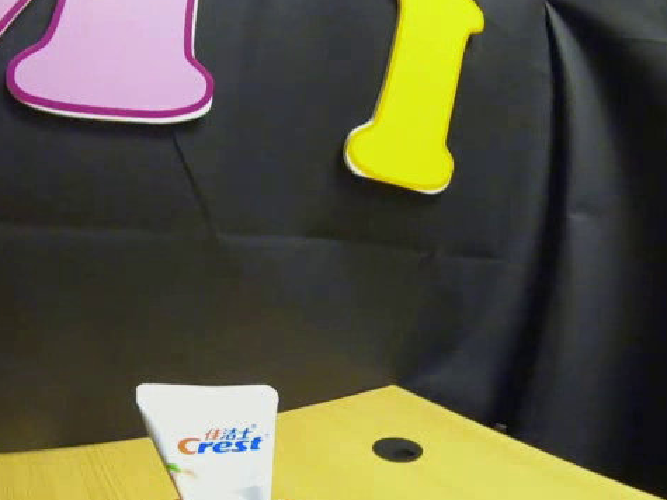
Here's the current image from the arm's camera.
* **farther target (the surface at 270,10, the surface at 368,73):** The surface at 368,73.
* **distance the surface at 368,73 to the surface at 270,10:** 11.4 centimeters.
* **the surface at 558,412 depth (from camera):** 65.5 centimeters.
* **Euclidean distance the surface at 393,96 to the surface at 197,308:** 28.9 centimeters.
